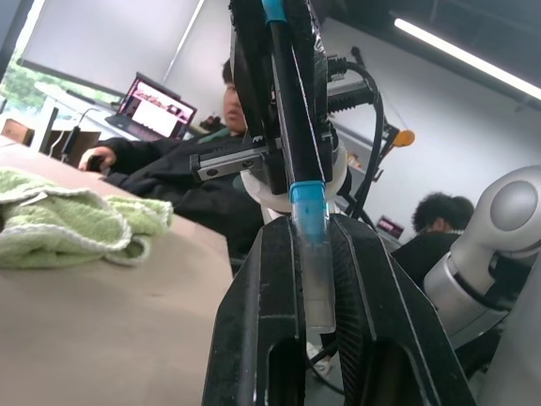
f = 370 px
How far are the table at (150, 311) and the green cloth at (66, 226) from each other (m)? roughly 0.120 meters
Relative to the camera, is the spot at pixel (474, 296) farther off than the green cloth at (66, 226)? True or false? false
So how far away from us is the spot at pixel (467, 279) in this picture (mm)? roughly 297 millimeters
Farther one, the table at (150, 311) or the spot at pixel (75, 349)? the table at (150, 311)
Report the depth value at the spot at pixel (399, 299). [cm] roughly 6.5 centimeters
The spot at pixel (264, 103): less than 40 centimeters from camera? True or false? true
